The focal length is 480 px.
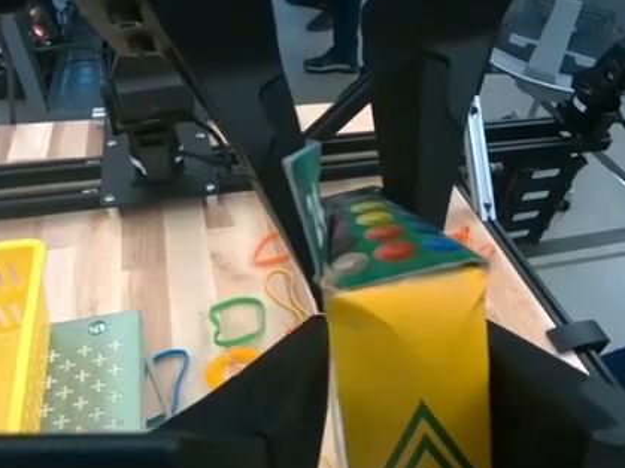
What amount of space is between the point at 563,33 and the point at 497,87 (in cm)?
51.8

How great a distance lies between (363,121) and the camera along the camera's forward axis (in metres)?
0.699

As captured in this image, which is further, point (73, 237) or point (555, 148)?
point (555, 148)

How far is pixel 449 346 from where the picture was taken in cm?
7.3

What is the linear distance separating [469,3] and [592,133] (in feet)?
2.324

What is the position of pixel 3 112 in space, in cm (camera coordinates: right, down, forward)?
(-129.4, -51.0, 215.4)

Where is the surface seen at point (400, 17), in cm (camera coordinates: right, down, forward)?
(1.8, -4.5, 10.0)

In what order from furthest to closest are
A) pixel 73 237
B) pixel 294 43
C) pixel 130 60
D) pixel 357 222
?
pixel 294 43 > pixel 73 237 > pixel 130 60 > pixel 357 222

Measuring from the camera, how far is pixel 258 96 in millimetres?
93

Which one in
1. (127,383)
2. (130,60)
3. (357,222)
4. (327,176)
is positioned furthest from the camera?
(327,176)

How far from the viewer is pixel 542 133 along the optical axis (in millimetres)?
694

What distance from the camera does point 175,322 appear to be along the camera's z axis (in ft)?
1.488

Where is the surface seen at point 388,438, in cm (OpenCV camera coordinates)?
(1.2, 3.3, 7.6)

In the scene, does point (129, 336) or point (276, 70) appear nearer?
point (276, 70)

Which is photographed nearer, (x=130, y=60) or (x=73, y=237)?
(x=130, y=60)

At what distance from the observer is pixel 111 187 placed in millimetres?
549

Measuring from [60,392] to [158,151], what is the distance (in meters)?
0.329

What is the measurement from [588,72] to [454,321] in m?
0.733

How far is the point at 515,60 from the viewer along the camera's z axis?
169.1 centimetres

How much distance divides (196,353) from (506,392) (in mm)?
387

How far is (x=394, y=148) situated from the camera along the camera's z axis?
4.45 inches

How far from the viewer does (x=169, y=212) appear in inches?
22.08

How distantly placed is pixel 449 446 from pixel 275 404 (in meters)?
0.033
